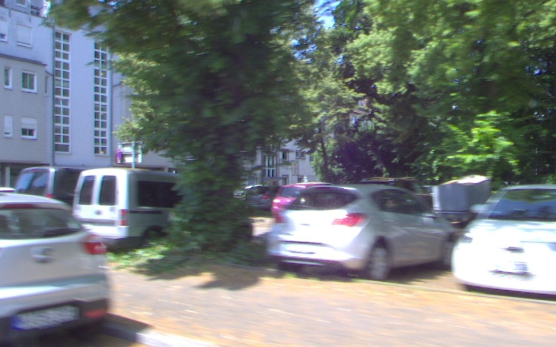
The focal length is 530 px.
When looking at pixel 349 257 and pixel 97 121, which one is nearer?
pixel 349 257

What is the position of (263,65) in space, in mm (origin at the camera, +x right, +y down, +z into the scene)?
(-226, -1823, 9367)

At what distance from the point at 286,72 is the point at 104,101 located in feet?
109

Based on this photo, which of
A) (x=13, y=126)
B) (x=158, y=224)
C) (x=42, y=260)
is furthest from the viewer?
(x=13, y=126)

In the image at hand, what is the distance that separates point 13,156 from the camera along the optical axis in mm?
33664

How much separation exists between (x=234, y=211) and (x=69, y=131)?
102ft

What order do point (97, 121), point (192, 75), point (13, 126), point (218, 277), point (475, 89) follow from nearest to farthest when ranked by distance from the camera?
point (218, 277), point (192, 75), point (475, 89), point (13, 126), point (97, 121)

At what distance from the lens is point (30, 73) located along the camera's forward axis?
1366 inches

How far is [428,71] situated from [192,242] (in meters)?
15.4

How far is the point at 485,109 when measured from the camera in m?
18.4

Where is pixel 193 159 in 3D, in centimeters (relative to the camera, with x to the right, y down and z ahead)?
(-172, -28, 1129)

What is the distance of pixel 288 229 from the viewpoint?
7.84 metres

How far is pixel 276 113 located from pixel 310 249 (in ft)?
9.36

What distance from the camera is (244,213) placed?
405 inches

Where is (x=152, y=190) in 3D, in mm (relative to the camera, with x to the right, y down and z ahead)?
(-2815, 377, 12364)

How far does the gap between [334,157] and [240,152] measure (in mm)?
31408

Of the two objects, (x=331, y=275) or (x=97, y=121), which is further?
(x=97, y=121)

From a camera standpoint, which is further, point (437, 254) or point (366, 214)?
point (437, 254)

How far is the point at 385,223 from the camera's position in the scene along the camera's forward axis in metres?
7.68

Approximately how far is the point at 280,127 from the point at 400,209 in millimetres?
2747

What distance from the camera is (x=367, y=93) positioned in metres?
38.0

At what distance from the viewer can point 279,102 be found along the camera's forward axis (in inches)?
350

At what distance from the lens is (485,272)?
6.27 m
